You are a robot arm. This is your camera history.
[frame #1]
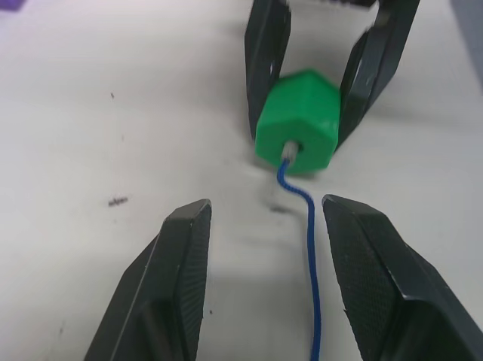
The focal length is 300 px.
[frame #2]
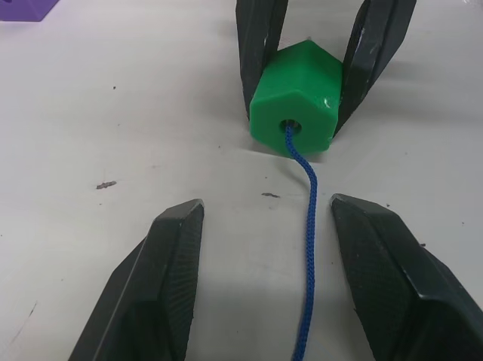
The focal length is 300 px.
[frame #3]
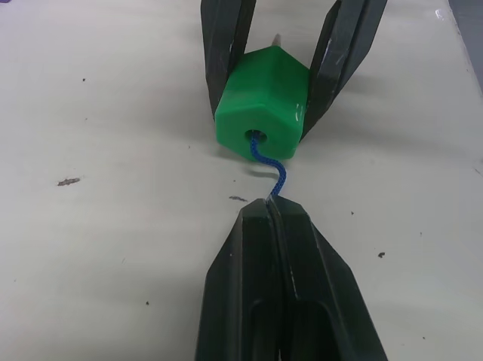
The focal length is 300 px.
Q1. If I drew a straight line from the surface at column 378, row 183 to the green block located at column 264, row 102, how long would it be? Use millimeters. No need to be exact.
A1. about 56 millimetres

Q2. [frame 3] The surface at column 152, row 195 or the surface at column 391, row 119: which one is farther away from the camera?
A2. the surface at column 391, row 119

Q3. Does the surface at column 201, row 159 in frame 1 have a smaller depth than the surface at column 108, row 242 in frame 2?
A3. no

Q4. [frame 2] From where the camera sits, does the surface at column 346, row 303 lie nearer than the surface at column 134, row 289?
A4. no

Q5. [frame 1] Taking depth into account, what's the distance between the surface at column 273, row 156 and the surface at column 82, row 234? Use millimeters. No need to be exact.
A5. about 76 millimetres

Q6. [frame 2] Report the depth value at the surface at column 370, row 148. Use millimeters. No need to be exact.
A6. about 113 millimetres

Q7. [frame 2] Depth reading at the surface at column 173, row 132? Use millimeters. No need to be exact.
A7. about 123 millimetres

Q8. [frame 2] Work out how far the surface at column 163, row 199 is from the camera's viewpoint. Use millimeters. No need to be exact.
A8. about 106 millimetres

